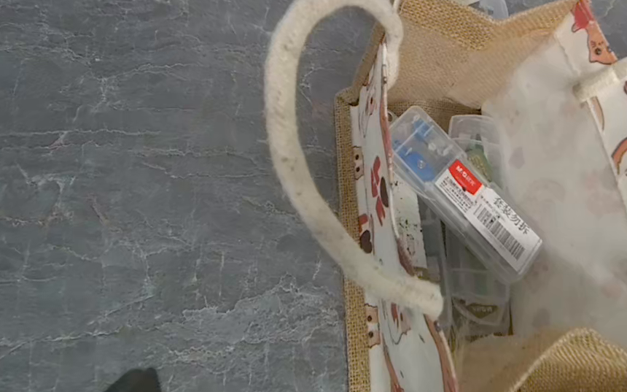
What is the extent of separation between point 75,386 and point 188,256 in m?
0.084

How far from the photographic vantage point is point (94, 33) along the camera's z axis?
0.384m

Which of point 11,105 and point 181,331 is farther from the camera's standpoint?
point 11,105

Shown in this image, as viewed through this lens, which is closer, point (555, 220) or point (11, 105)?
point (555, 220)

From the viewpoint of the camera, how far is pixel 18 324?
32.7 centimetres

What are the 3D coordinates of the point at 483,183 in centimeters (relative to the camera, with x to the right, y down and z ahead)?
(11.6, -0.8, 32.0)

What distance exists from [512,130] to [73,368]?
31.6 cm

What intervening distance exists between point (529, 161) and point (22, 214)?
335 mm

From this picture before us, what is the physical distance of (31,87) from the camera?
0.367 m

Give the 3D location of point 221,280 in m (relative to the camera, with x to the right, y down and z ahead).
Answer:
(-0.055, 0.048, 0.344)

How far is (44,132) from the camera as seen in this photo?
0.359 m

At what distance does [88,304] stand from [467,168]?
0.247m

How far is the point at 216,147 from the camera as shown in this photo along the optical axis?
1.210ft

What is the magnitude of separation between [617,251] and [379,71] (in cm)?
17.0

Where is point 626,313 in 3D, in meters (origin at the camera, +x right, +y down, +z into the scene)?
(0.171, 0.060, 0.254)

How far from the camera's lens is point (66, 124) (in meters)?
0.363

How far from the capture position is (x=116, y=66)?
1.241ft

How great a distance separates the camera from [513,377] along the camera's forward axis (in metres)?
0.201

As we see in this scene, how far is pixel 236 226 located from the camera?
35.5 centimetres

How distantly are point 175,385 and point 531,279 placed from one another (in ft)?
0.762
